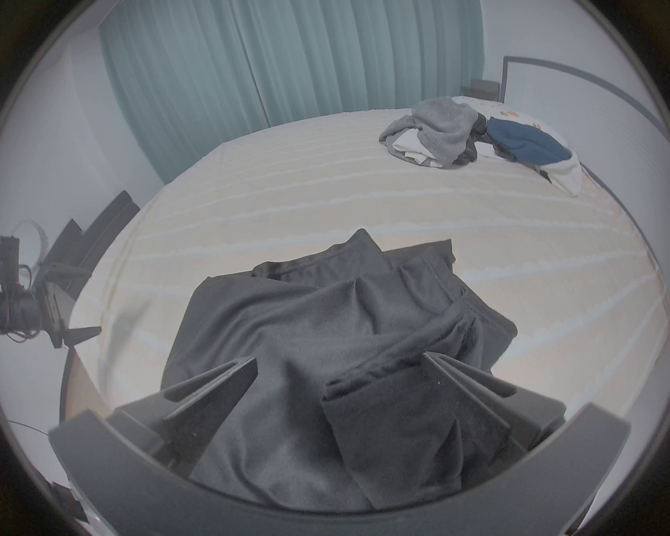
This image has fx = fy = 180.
I'd like to know the distance between the spot at 211,340 and the spot at 417,392. Report lengths in centimeters.
From the spot at 211,340 to the spot at 417,392 it is 17.6 cm.
If you measured straight from the spot at 362,277 to the spot at 436,206 with a ruler, what would you get? Report lengths in centimeters.
The real-world distance between the spot at 362,277 and the spot at 436,206 is approximately 16.2 cm.
From the camera, how far is the spot at 274,175? Report lengths in centimeters.
In camera coordinates, the spot at 274,175 has a depth of 37.4 cm.
How far into the scene is the spot at 185,266, counting from the camera? Report lengths in centimeters.
Looking through the camera, the spot at 185,266 is about 23.7 cm away.
From the camera's viewpoint, is the spot at 362,277 closer in than the spot at 315,422?
no
depth from camera for the spot at 436,206
Report lengths in centimeters.
From the viewpoint of this photo, the spot at 436,206 is 22.4 cm away.
The spot at 211,340 and the spot at 417,392: which is further from the camera?
For the spot at 211,340 versus the spot at 417,392, the deeper object is the spot at 211,340.
